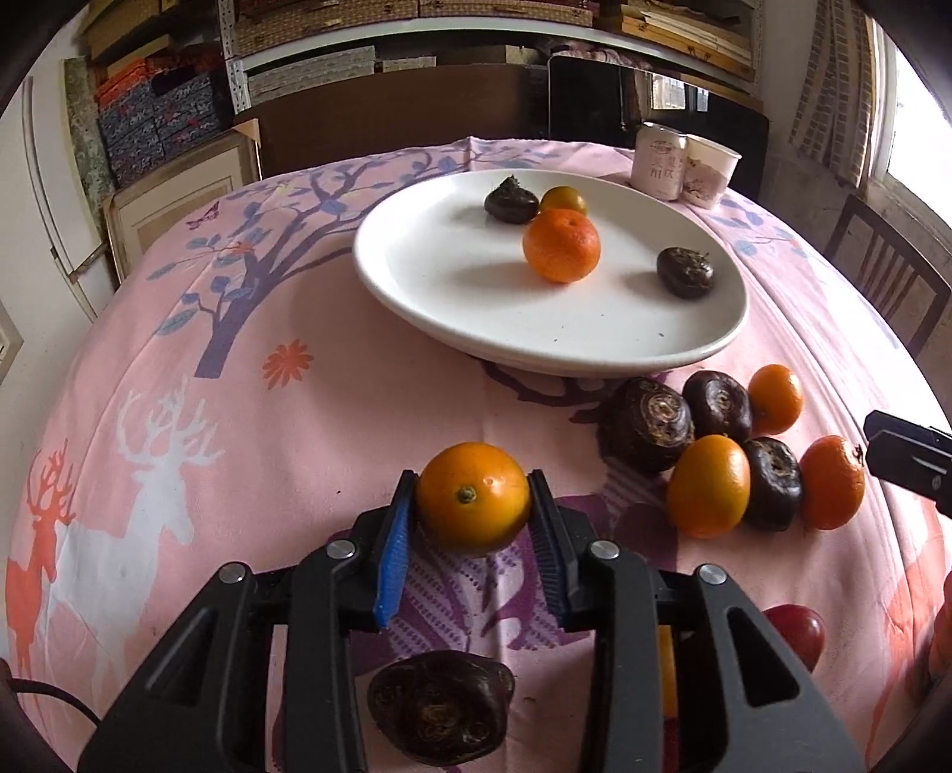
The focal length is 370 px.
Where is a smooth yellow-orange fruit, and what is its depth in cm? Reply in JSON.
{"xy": [708, 489], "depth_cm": 10.4}
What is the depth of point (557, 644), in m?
0.101
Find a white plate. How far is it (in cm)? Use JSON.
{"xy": [438, 261], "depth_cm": 23.0}
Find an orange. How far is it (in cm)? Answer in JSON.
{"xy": [470, 489], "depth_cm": 9.8}
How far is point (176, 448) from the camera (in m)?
0.148
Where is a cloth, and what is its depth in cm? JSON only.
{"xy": [243, 404], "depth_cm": 16.7}
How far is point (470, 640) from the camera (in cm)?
10.3
